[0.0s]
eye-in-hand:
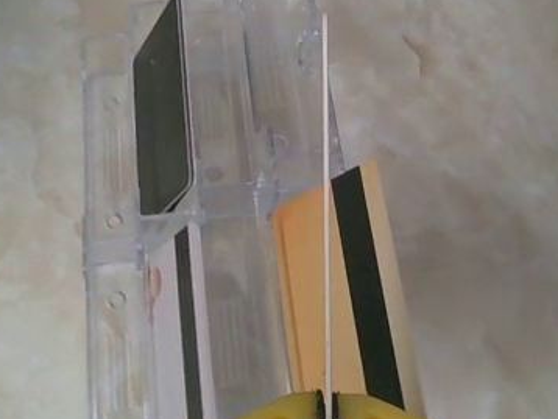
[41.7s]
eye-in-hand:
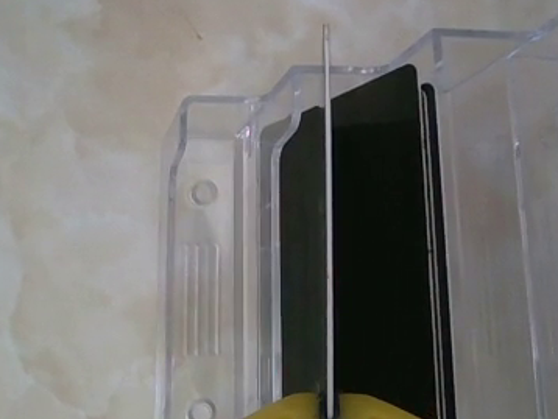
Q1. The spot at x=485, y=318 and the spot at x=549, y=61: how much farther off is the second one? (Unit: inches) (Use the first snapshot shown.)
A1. 2.1 inches farther.

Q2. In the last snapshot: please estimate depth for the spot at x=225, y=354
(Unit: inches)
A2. Roughly 6.8 inches.

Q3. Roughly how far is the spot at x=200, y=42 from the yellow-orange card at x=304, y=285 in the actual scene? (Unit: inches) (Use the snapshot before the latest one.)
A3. That's roughly 4.2 inches.

